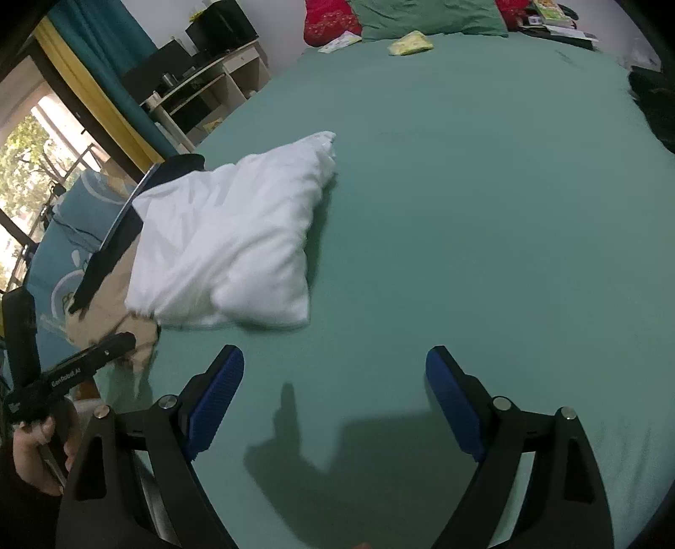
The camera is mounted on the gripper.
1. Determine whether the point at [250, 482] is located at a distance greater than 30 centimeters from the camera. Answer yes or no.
no
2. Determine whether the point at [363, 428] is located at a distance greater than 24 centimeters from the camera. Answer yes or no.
no
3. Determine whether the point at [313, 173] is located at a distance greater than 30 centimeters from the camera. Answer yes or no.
no
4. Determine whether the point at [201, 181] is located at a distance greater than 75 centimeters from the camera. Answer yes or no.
no
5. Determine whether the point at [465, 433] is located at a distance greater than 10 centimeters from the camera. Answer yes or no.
no
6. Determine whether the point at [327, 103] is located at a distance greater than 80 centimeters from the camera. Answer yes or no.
no
